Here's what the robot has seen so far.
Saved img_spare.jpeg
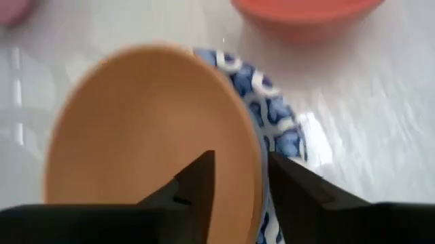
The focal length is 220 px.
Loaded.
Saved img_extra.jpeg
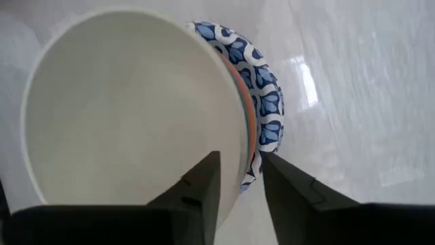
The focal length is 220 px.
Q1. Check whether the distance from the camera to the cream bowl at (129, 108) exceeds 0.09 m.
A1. Yes.

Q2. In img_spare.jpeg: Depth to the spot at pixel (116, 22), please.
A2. It's about 0.286 m away.

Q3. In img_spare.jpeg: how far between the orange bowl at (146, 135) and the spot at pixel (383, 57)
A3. Somewhere around 0.218 m.

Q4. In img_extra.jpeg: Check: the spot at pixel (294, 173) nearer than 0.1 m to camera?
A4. Yes.

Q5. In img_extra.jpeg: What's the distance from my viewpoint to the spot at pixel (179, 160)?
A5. The depth is 0.193 m.

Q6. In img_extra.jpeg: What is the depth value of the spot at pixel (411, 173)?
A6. Around 0.220 m.

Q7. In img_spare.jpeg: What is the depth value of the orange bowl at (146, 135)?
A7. The camera is 0.176 m from the orange bowl at (146, 135).

